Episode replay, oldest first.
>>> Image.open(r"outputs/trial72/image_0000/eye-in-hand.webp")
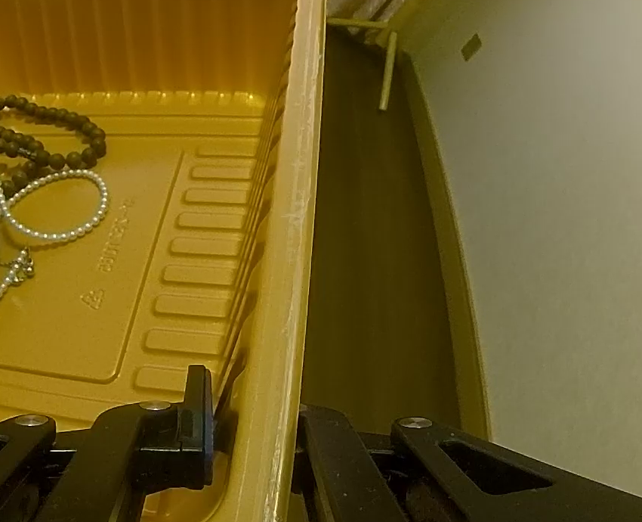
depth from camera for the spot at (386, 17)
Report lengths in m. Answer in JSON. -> {"estimate_m": 1.84}
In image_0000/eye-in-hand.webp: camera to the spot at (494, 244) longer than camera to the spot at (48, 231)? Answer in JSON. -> {"estimate": true}
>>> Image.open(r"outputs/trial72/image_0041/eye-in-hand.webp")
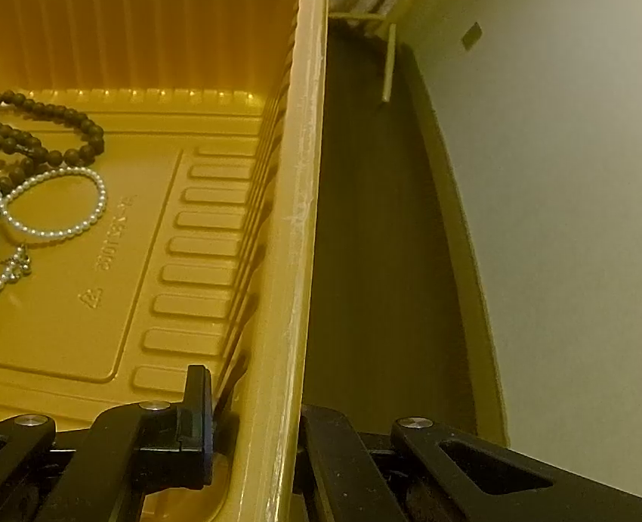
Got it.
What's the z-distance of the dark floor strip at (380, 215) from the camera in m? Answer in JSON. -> {"estimate_m": 1.46}
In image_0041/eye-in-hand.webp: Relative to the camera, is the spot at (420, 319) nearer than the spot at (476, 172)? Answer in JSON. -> {"estimate": true}
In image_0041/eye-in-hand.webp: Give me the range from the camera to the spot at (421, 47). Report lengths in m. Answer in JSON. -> {"estimate_m": 1.99}
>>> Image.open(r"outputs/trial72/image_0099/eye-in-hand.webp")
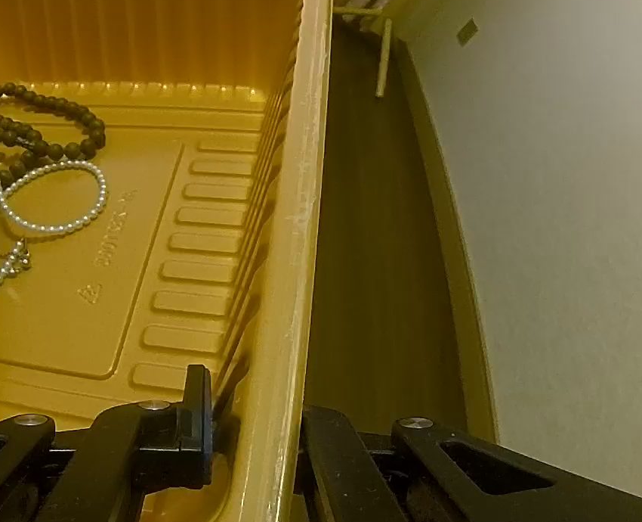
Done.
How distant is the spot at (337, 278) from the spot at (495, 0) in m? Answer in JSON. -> {"estimate_m": 1.11}
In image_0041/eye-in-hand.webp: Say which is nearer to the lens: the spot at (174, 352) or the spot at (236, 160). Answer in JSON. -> {"estimate": "spot at (174, 352)"}
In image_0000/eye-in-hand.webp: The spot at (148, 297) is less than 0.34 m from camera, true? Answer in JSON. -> {"estimate": true}
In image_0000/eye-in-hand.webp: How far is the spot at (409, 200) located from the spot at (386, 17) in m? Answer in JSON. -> {"estimate_m": 0.70}
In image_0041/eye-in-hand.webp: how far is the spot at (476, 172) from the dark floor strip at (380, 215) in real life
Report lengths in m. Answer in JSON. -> {"estimate_m": 0.33}
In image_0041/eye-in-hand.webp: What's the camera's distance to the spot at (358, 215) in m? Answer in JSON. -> {"estimate_m": 1.41}
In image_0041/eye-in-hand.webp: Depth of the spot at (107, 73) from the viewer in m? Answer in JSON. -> {"estimate_m": 0.27}
